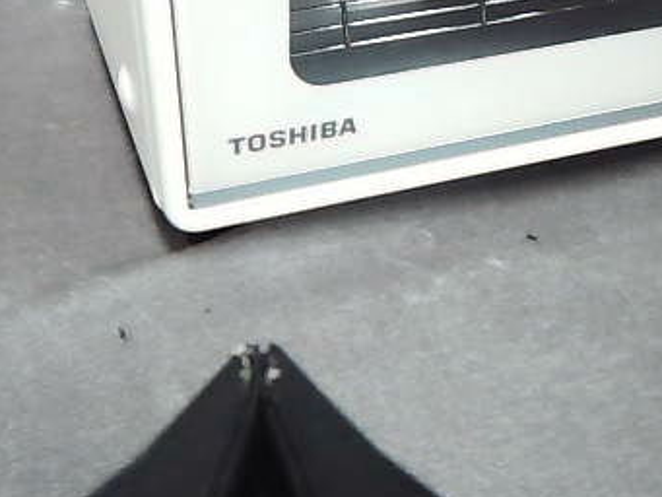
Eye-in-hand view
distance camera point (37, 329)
27.2 cm

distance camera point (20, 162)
33.9 cm

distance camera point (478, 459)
24.4 cm

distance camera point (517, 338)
27.8 cm

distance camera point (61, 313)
27.8 cm

